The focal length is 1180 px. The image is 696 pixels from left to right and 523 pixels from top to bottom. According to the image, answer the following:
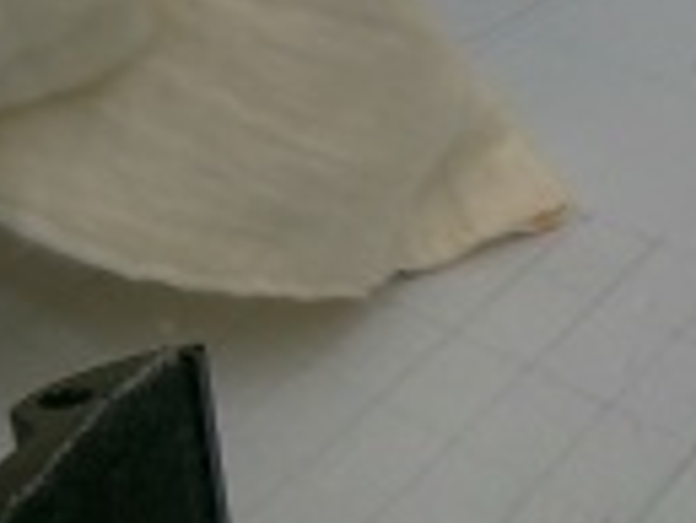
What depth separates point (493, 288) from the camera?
254 mm

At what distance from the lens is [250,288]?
0.245 m

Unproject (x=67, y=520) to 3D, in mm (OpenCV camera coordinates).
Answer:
(-16, 16, 76)

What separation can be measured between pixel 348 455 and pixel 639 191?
9.9 centimetres

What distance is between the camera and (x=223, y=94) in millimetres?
245

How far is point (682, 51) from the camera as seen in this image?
0.320m

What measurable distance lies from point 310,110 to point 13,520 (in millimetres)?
180

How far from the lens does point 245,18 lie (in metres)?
0.246

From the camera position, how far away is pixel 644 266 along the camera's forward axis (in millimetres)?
251

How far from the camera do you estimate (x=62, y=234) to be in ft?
0.796

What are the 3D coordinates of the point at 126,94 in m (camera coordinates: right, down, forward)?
(-0.040, -0.032, 0.246)

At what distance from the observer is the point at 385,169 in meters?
0.248

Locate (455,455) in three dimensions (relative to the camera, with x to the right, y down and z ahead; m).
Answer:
(0.020, 0.036, 0.219)

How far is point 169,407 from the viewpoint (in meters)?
0.090

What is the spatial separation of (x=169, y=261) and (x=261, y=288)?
0.70 inches
